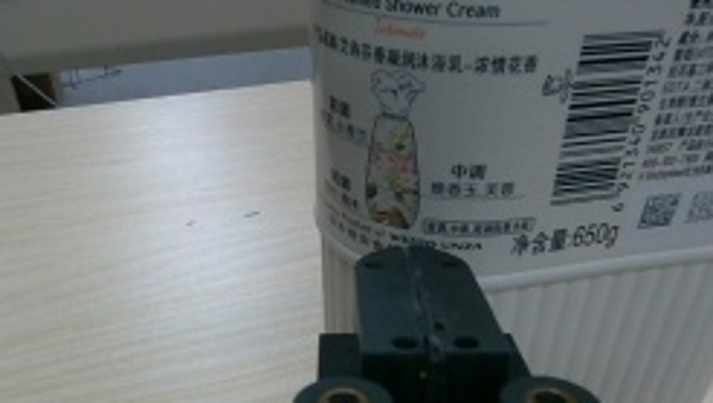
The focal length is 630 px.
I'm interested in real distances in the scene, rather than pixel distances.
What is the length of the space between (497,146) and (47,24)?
5.450 ft

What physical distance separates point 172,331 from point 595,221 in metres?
0.196

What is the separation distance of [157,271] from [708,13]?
0.260 meters

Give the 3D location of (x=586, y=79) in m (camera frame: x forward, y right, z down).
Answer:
(0.110, 0.039, -0.021)

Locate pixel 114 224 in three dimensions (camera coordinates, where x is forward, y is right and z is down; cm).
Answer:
(34.2, -13.2, 1.3)

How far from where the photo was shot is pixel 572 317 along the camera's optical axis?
0.122 m

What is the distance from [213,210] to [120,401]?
143 mm

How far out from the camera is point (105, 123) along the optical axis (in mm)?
467

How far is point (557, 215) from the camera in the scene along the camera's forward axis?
12.3 centimetres

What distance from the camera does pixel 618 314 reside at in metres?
0.134

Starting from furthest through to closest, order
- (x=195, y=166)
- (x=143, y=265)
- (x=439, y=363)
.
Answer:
(x=195, y=166)
(x=143, y=265)
(x=439, y=363)

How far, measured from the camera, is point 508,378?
0.256ft

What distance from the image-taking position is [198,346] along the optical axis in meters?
0.259

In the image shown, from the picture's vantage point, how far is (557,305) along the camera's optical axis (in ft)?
0.389

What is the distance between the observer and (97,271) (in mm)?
305

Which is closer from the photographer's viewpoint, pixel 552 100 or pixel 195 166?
pixel 552 100

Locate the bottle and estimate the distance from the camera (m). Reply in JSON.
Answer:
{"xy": [613, 169], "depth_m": 0.120}

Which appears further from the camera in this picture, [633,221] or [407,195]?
[633,221]
